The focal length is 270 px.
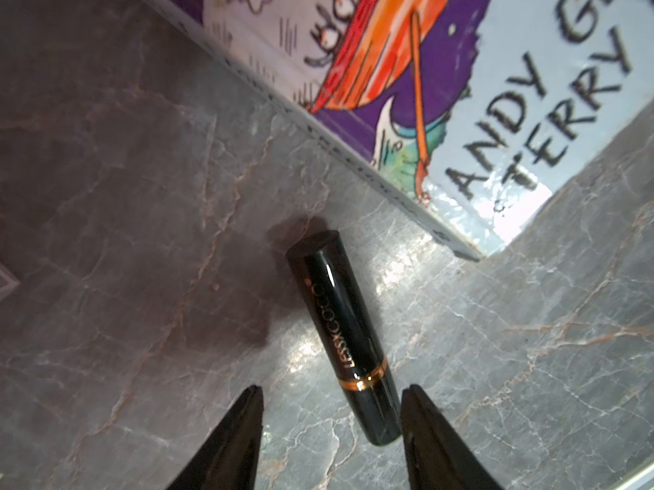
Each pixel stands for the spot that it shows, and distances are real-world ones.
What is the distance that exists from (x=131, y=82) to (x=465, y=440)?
0.194m

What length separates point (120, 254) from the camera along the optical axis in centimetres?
10.0

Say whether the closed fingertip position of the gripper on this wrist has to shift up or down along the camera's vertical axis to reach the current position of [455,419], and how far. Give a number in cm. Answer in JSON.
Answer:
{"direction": "down", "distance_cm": 2.8}

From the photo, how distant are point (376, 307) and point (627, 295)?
113mm

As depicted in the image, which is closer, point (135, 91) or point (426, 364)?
point (135, 91)

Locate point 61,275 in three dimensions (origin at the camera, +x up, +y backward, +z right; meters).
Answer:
(-0.010, -0.100, -0.094)

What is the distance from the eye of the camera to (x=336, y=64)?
0.226 ft

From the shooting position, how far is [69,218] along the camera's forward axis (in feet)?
0.313

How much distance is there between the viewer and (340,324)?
9.2cm

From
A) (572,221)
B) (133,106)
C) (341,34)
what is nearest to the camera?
(341,34)

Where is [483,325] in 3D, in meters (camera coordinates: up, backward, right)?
(-0.032, -0.118, 0.068)

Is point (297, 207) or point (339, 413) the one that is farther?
point (339, 413)

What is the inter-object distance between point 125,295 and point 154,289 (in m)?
0.011

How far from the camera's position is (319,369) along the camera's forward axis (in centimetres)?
11.7

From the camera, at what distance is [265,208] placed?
3.89 inches

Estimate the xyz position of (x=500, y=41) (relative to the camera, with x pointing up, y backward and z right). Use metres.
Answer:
(0.047, -0.066, 0.043)

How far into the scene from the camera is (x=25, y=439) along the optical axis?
11.7 cm

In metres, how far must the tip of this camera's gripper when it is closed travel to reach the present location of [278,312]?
0.035

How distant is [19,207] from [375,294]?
0.415 ft

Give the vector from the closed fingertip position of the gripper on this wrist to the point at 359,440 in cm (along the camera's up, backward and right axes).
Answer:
(-3.6, -3.3, 1.3)

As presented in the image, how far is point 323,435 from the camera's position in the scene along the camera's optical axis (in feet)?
0.415

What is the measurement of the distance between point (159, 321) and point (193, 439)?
55 millimetres

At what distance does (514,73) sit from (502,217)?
3.6cm

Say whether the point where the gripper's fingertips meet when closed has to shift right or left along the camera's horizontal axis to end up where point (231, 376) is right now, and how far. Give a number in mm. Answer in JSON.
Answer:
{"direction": "left", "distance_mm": 42}

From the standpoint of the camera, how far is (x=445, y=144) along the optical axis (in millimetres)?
75

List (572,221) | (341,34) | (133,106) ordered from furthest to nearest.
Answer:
(572,221) > (133,106) > (341,34)

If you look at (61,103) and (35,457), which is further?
(35,457)
